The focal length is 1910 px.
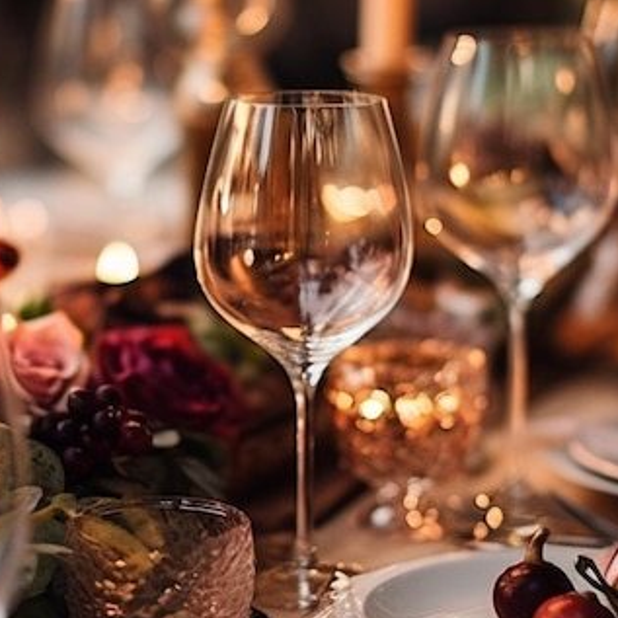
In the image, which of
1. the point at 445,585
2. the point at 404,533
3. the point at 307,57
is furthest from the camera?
the point at 307,57

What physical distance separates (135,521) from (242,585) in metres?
0.07

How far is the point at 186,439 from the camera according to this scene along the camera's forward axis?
1.30 meters

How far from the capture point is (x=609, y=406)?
1.76m

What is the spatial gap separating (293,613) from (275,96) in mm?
323

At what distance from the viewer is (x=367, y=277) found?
118cm

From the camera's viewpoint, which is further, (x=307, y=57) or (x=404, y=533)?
(x=307, y=57)

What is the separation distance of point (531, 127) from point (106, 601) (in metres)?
0.59

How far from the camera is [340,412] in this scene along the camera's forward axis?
4.71 feet

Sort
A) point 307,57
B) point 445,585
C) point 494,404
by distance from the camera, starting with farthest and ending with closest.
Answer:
1. point 307,57
2. point 494,404
3. point 445,585

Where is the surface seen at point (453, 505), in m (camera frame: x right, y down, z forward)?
(0.11, 0.15, 1.45)

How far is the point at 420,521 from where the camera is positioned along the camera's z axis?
141 cm

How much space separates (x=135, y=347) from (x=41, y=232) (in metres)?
0.93

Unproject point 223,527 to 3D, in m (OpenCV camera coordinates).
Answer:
(-0.05, 0.12, 1.09)

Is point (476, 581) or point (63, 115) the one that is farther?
point (63, 115)

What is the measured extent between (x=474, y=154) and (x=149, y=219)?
3.13ft

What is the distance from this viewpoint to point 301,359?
1202 mm

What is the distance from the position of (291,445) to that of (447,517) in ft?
0.53

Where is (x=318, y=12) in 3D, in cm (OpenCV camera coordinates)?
(3, -98, 632)

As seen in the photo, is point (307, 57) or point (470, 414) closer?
point (470, 414)

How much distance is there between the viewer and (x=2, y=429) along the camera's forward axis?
0.92 meters

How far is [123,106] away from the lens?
2501mm

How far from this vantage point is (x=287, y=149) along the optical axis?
1138 millimetres
